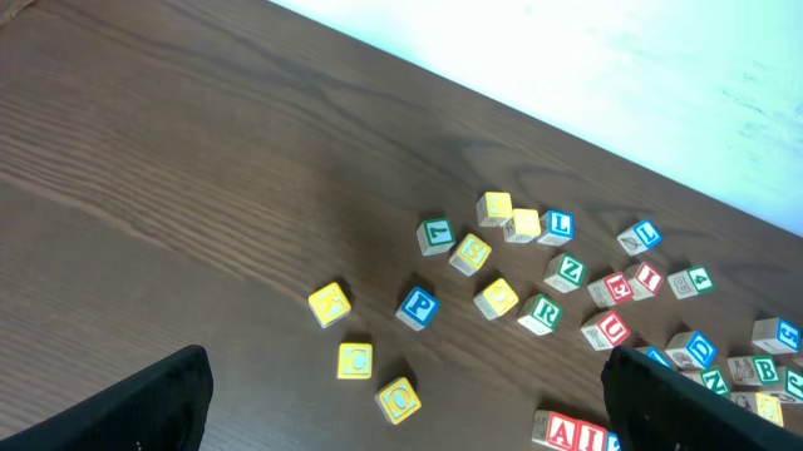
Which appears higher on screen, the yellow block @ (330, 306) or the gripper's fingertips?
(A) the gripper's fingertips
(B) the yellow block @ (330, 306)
B

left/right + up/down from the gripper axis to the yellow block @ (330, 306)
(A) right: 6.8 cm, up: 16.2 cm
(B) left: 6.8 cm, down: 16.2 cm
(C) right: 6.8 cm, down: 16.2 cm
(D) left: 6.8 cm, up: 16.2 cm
B

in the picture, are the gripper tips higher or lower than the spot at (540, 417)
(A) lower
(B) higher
B

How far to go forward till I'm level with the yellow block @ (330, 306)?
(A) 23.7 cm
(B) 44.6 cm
A

